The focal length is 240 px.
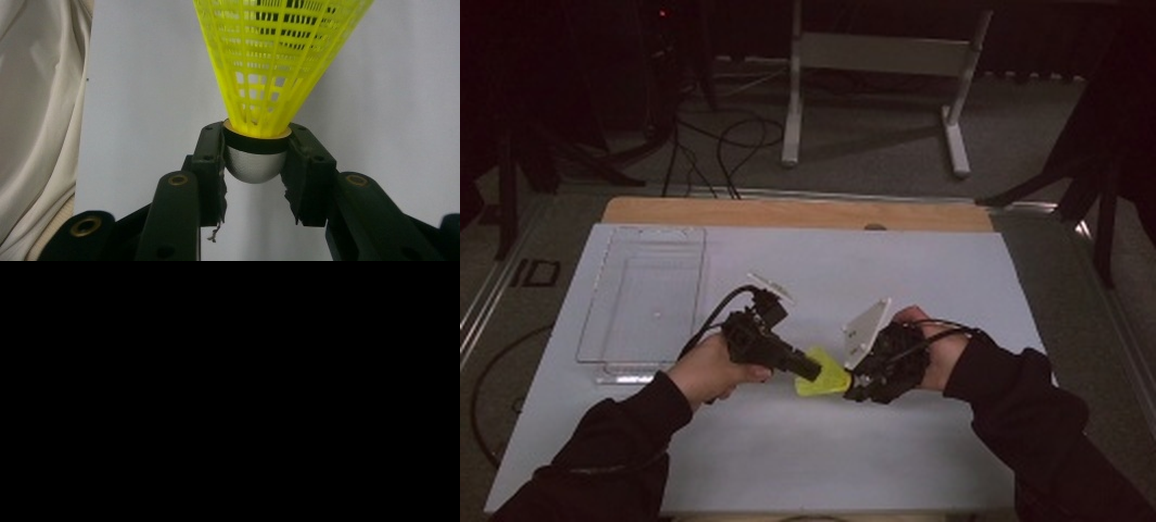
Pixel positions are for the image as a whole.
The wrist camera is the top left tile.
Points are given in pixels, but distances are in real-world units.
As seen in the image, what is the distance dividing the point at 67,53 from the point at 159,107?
12.4cm

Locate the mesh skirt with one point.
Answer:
(277, 55)

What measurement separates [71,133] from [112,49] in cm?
9.1

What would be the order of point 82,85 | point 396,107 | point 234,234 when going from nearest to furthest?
point 234,234
point 396,107
point 82,85

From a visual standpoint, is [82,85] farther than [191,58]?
Yes

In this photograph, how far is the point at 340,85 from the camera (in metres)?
0.212

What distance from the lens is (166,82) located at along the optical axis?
0.206 metres

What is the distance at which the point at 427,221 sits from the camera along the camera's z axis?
20.0cm

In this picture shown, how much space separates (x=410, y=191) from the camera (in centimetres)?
20.3

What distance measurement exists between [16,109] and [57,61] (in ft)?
0.192

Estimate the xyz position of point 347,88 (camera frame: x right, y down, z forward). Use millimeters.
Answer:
(107, -38, 212)

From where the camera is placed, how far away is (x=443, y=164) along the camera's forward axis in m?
0.207

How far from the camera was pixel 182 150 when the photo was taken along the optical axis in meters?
0.199

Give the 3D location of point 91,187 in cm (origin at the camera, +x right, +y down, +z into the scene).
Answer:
(-11.3, 4.7, 19.2)

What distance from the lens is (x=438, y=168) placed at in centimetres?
20.7

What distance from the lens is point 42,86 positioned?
0.230 m

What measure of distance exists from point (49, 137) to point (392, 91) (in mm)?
323

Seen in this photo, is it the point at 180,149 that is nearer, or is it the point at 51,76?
the point at 180,149
